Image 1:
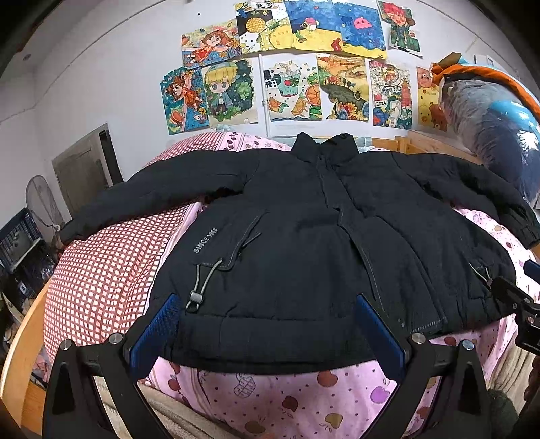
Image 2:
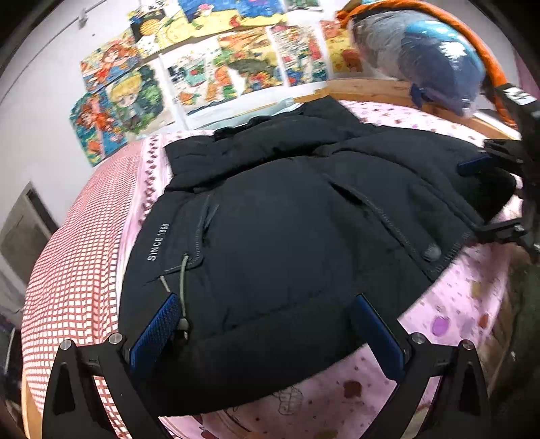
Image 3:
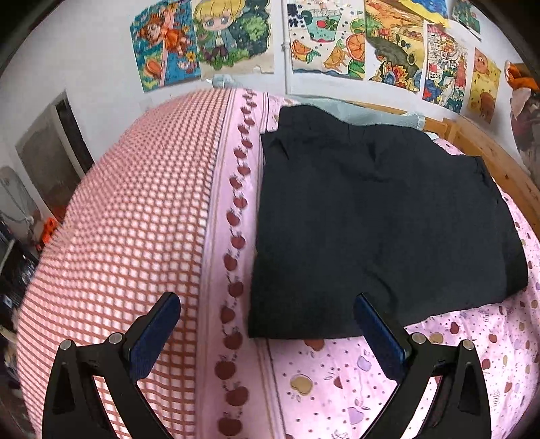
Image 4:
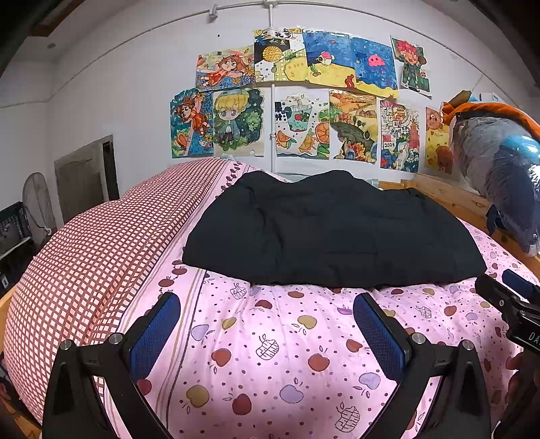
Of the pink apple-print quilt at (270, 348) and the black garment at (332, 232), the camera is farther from the black garment.
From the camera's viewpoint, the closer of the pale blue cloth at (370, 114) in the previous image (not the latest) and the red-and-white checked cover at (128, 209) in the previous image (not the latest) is the red-and-white checked cover.
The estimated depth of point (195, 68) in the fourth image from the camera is 31.0 inches.
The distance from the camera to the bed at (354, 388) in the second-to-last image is 5.4 inches.
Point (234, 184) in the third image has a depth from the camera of 8.6 inches.
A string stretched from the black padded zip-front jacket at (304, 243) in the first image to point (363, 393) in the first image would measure 6.5 inches.
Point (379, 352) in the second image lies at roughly 2.8 inches from the camera.
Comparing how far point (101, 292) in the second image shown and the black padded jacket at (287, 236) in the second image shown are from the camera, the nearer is the black padded jacket at (287, 236) in the second image shown.
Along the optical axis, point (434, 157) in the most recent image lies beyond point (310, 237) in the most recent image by 22.6 inches.
